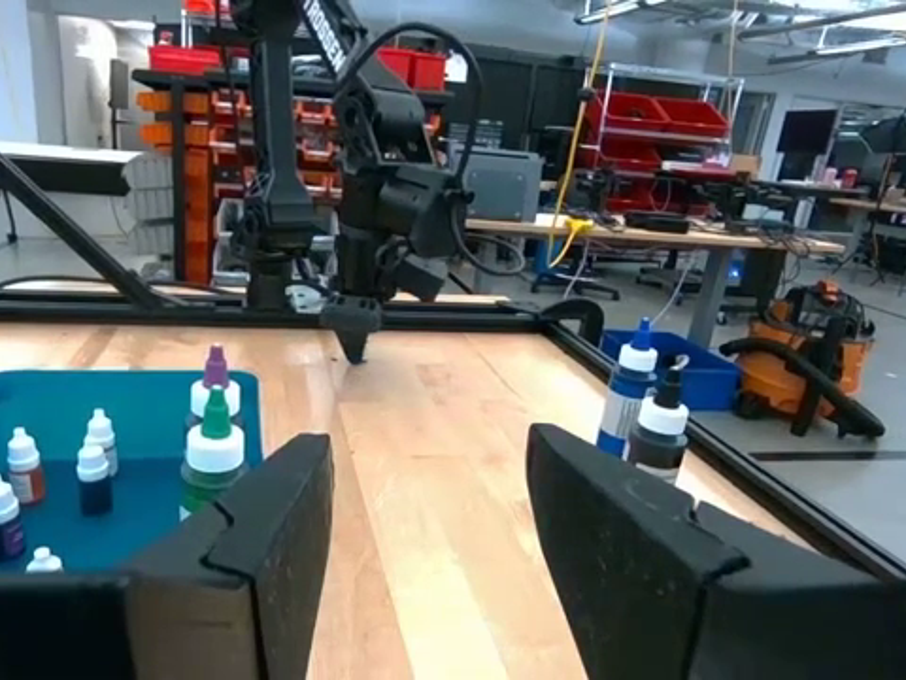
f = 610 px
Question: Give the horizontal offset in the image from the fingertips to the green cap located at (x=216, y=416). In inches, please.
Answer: Left by 3.4 in

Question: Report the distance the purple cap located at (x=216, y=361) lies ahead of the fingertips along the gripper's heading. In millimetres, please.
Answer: About 224 mm

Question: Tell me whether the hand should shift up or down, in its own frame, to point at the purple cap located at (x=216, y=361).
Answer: Down

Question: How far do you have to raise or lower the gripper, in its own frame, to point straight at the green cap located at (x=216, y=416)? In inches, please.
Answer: Down by 3.2 in

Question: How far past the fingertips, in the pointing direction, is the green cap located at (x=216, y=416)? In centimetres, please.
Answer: About 16.8 cm

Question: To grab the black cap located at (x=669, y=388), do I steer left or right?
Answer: Right

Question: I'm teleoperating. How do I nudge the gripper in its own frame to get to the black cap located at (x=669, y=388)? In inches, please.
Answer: Right by 7.0 in, then down by 4.2 in, then forward by 10.0 in

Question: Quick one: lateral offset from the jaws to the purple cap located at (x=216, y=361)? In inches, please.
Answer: Left by 3.9 in

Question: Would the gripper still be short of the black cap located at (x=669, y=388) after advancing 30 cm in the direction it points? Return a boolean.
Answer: False

